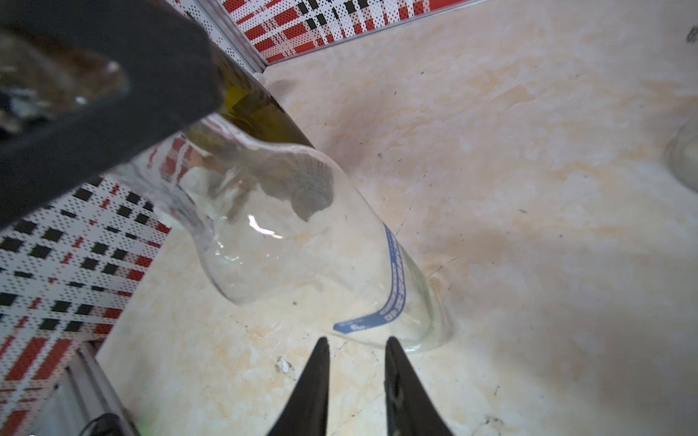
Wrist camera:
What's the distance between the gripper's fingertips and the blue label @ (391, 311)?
~33 millimetres

